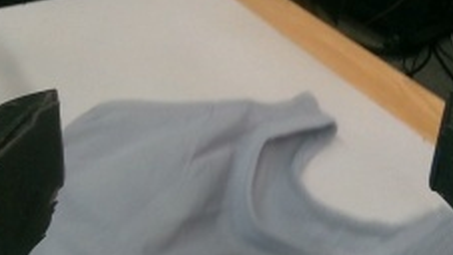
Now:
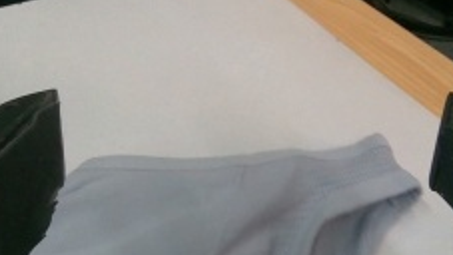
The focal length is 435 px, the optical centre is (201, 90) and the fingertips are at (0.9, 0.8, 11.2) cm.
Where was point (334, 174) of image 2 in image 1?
[275, 114]
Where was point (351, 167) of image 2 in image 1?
[287, 111]
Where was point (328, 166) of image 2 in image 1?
[271, 110]
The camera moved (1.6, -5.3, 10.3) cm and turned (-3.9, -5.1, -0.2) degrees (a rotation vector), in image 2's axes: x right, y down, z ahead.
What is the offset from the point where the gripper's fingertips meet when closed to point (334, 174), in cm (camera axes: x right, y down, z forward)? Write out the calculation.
Same point in image 1: (275, 114)
Lens distortion: small
With the camera's turn undone = (275, 114) rotated by (3.9, 5.1, 0.2) degrees = (315, 85)
Shift in y = 85 - 174 = -89 px
Pixels from centre = 85 - 90 = -5 px
Depth = (focal length * move down - pixels from centre * move ahead) / shift = (435 * (-5.3) - (-5) * 10.3) / (-89) = (-2305.5 - (-51.5)) / (-89) = -2254 / (-89) = 25.3 cm
Right of the camera = (x - centre x) * depth / focal length = (334 - 201) * 25.3 / 435 = 7.7 cm
Down from the camera = (y - centre y) * depth / focal length = (174 - 90) * 25.3 / 435 = 4.9 cm
From the fingertips = (right, down, depth) - fingertips = (7.7, 4.9, 25.3) - (0.9, 0.8, 11.2) = (6.8, 4.1, 14.1) cm
Between the fingers? no
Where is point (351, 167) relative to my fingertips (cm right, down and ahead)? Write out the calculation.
Same point in image 1: (287, 111)
Lens distortion: small
With the camera's turn undone = (287, 111) rotated by (3.9, 5.1, 0.2) degrees = (328, 82)
Shift in y = 82 - 167 = -85 px
Pixels from centre = 82 - 90 = -8 px
Depth = (focal length * move down - pixels from centre * move ahead) / shift = (435 * (-5.3) - (-8) * 10.3) / (-85) = (-2305.5 - (-82.4)) / (-85) = -2223.1 / (-85) = 26.2 cm
Right of the camera = (x - centre x) * depth / focal length = (351 - 201) * 26.2 / 435 = 9.0 cm
Down from the camera = (y - centre y) * depth / focal length = (167 - 90) * 26.2 / 435 = 4.6 cm
From the fingertips = (right, down, depth) - fingertips = (9.0, 4.6, 26.2) - (0.9, 0.8, 11.2) = (8.1, 3.8, 15.0) cm
Between the fingers? no
